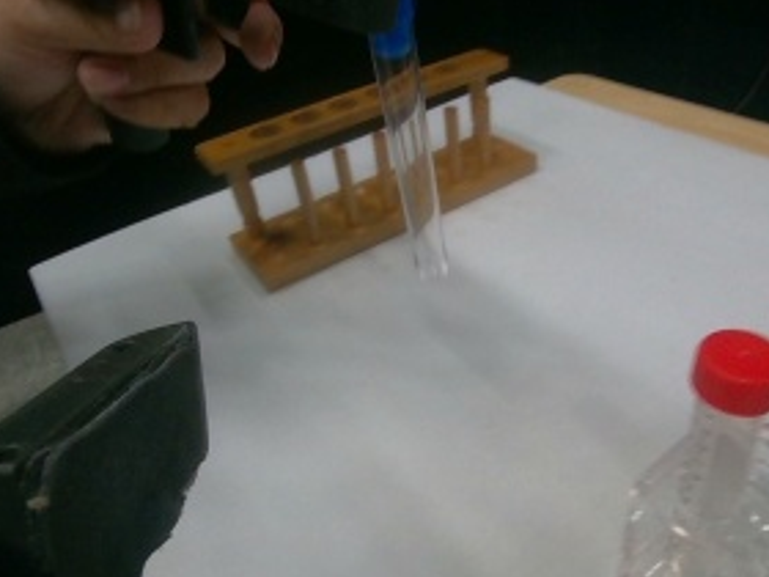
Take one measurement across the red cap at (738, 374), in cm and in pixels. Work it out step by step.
Real size ≈ 2.1 cm
Edges: (728, 413), (750, 333)
Apparent size = √((750 − 728)² + (413 − 333)²) = 83 px
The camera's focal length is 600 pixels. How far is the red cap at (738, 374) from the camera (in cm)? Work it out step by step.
Depth = focal length × real size ÷ apparent size = 600 × 2.1 ÷ 83 = 15.2 cm
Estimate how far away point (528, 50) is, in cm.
148.1
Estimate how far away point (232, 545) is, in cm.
25.9
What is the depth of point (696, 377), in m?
0.148
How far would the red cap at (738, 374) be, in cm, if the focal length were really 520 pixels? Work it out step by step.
Depth = focal length × real size ÷ apparent size = 520 × 2.1 ÷ 83 = 13.2 cm
